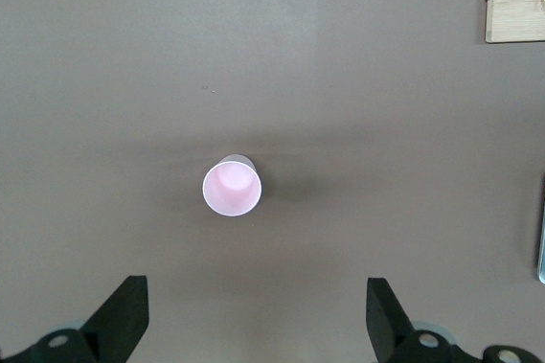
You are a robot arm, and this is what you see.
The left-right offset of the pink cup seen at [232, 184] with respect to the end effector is 6.7 centimetres to the left.
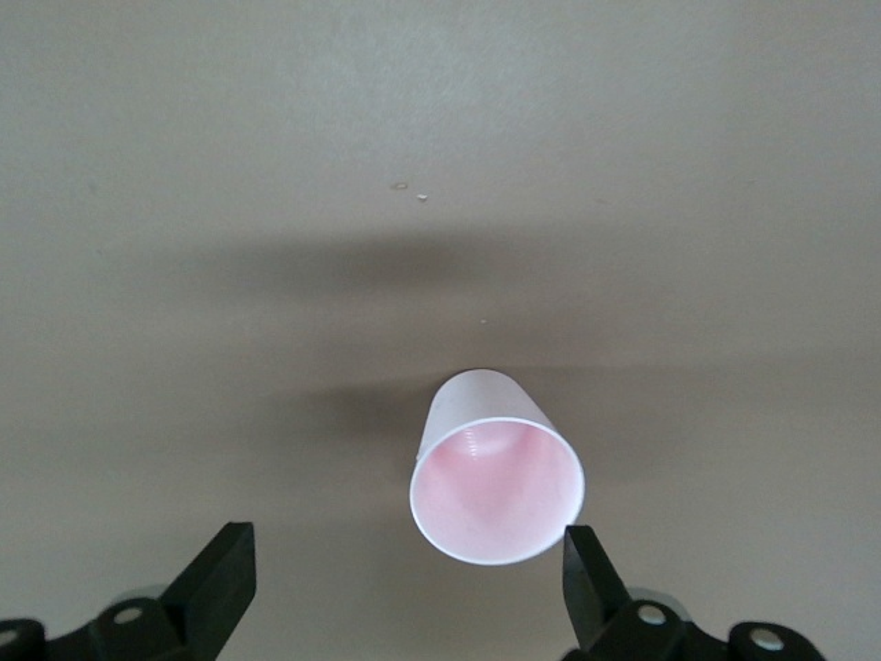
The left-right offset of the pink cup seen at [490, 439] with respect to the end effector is 3.7 centimetres to the right.
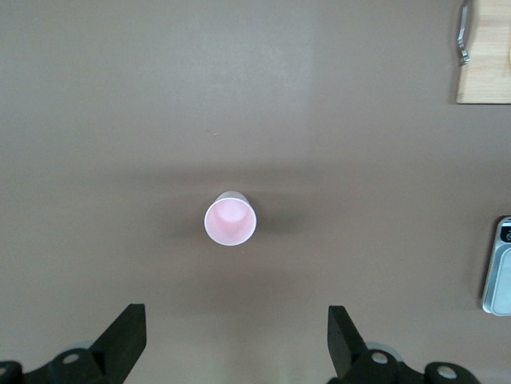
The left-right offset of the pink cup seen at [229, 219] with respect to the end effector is 4.0 centimetres to the left.
